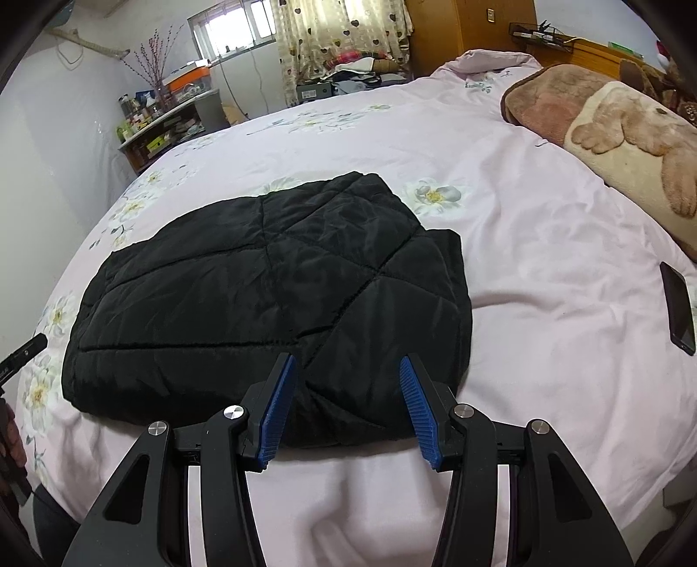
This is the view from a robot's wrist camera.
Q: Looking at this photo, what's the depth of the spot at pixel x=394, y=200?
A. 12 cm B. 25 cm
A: B. 25 cm
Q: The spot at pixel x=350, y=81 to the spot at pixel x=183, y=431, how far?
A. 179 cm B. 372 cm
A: A. 179 cm
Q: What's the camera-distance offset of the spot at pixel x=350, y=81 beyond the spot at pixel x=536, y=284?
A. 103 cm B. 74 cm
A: A. 103 cm
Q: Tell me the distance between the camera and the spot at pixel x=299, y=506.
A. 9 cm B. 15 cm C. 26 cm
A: B. 15 cm
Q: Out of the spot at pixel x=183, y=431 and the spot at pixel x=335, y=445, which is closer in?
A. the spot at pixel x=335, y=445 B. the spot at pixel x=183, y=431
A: B. the spot at pixel x=183, y=431
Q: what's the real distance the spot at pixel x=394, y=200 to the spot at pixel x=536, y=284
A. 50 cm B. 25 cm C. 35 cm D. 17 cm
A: D. 17 cm
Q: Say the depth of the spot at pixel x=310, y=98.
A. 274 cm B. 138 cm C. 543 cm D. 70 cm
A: B. 138 cm
